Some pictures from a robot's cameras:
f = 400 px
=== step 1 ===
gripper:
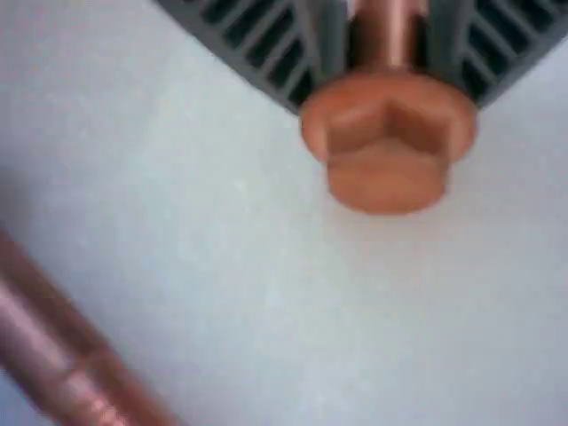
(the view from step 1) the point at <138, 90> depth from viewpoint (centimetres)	11.2
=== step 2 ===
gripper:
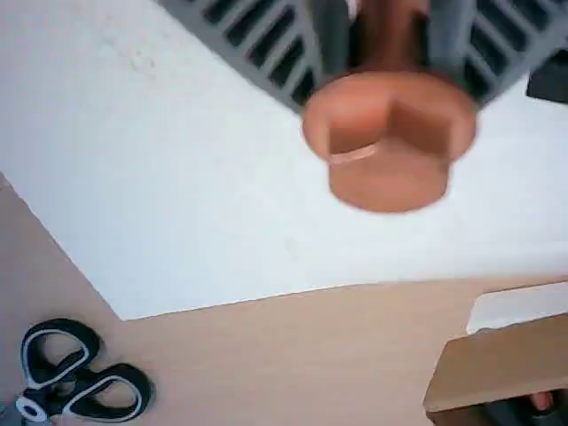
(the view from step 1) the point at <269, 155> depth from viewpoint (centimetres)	12.0
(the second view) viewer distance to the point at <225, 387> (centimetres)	24.5
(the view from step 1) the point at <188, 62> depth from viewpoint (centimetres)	10.8
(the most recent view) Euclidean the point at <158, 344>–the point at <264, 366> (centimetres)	6.4
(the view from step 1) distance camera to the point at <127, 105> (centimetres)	11.4
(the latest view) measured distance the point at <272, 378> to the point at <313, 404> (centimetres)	3.2
